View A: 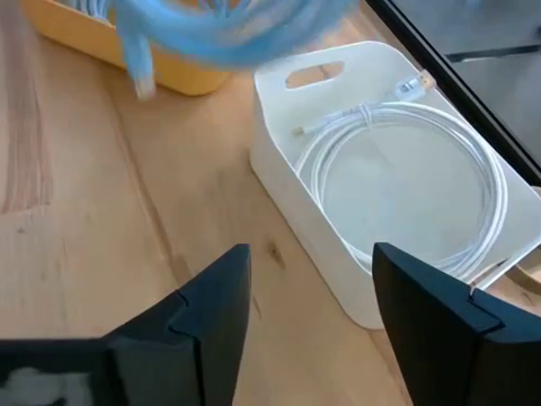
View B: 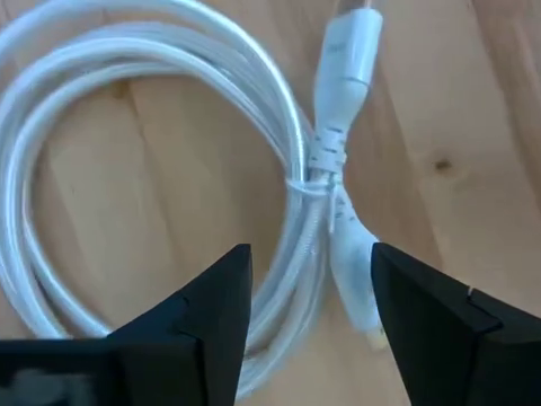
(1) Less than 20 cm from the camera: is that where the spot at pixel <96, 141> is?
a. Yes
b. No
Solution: a
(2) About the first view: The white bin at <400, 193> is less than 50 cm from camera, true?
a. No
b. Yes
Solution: b
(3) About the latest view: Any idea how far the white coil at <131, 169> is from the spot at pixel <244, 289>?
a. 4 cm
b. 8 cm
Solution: b
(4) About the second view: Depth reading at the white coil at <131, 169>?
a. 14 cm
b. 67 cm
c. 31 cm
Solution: a
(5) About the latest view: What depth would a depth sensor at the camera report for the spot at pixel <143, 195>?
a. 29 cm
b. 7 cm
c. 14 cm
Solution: c
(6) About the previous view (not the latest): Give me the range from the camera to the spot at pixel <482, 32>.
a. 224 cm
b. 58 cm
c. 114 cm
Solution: a
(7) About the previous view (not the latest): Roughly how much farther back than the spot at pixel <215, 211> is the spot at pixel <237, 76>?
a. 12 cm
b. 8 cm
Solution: b
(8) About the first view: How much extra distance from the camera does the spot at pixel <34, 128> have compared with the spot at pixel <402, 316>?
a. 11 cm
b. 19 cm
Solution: b
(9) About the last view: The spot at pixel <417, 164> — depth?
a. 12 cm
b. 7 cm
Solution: a
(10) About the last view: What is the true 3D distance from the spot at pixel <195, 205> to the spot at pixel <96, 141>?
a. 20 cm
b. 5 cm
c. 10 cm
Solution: b
